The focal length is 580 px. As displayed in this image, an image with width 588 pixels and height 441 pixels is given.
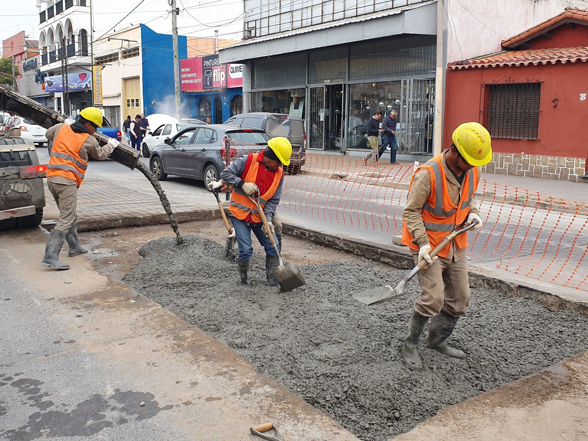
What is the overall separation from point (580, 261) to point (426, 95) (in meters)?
12.6

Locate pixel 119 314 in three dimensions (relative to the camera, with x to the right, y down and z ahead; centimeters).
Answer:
(-150, 81, 491)

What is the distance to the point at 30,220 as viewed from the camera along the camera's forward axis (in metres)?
8.20

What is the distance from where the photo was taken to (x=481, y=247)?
26.0ft

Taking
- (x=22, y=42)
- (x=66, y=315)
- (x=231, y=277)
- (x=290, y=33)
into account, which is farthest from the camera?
(x=22, y=42)

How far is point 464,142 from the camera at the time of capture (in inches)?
143

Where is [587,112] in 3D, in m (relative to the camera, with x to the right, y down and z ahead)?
(7.20, -2.65, 14.74)

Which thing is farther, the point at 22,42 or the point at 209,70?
the point at 22,42

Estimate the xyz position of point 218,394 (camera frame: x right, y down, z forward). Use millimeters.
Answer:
(-463, 1064, 3529)

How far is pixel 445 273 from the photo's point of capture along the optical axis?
13.2ft

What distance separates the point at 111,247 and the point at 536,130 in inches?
492

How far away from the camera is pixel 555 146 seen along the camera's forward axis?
15395mm

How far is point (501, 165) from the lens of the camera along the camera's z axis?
55.0 ft

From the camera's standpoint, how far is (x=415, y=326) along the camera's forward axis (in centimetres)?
397

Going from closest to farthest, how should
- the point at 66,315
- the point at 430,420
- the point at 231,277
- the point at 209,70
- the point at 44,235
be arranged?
the point at 430,420 < the point at 66,315 < the point at 231,277 < the point at 44,235 < the point at 209,70

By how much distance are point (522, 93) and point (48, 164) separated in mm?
13481

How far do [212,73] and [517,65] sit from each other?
19422 mm

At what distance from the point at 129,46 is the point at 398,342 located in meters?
38.2

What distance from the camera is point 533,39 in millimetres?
17963

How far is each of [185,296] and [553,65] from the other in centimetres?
1333

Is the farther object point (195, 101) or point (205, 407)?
point (195, 101)

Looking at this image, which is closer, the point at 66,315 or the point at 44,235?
the point at 66,315

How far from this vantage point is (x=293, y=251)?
24.1ft
